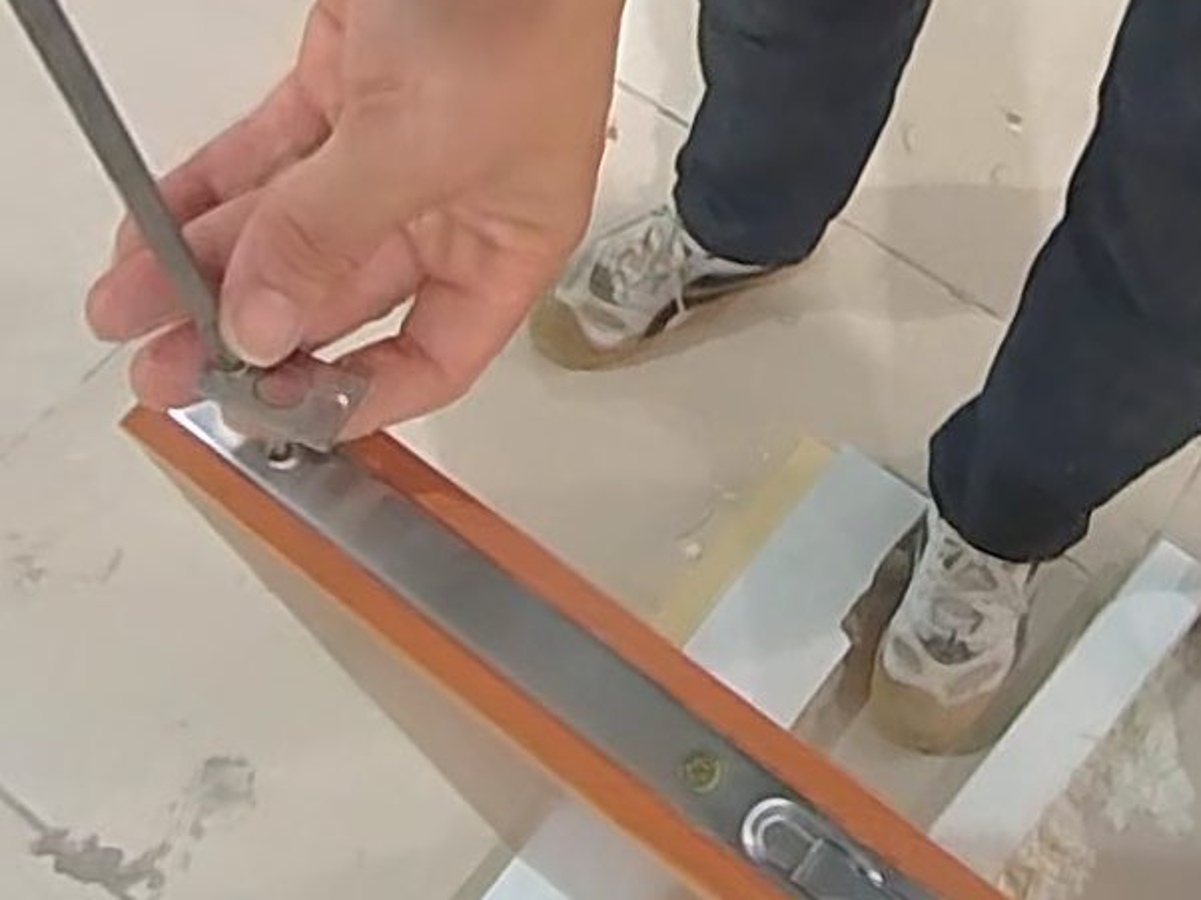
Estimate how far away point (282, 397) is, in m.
0.28
